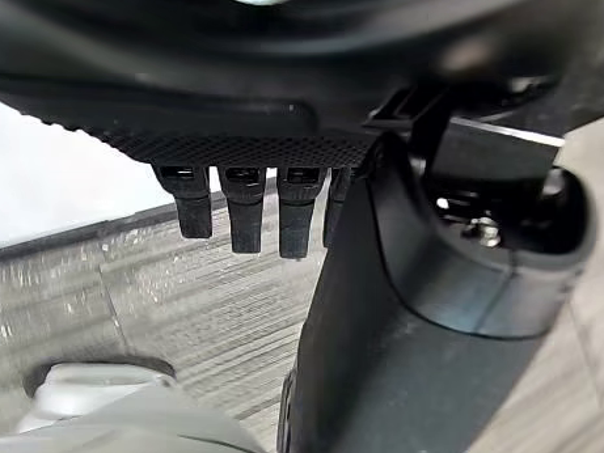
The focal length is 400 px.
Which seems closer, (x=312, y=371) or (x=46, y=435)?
(x=312, y=371)

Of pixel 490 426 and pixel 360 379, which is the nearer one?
pixel 360 379

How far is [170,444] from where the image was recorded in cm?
15.3

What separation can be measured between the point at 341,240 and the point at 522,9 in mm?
40

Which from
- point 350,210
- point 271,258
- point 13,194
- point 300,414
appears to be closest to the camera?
point 350,210

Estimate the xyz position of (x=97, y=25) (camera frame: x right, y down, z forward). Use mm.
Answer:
(-24, -24, 46)

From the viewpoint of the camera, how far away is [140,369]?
0.503 meters

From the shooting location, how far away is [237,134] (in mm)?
64

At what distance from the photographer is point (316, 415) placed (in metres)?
0.083

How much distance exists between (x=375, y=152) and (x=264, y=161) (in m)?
0.030

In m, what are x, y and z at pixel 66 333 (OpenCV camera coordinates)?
(-0.300, 0.136, 0.488)

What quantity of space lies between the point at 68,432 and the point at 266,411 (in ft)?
1.410

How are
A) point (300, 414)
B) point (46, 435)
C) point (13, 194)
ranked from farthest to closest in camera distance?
point (13, 194) → point (46, 435) → point (300, 414)

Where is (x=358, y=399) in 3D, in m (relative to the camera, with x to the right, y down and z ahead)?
(0.010, 0.033, 0.074)

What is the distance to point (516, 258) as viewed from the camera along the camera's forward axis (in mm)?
54

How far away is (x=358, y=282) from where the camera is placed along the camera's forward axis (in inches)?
2.62

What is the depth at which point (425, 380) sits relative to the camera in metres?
0.066

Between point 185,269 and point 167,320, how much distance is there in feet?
0.241

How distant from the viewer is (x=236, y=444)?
0.164m

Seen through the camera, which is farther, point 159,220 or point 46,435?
point 159,220

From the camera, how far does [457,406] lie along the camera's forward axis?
68mm
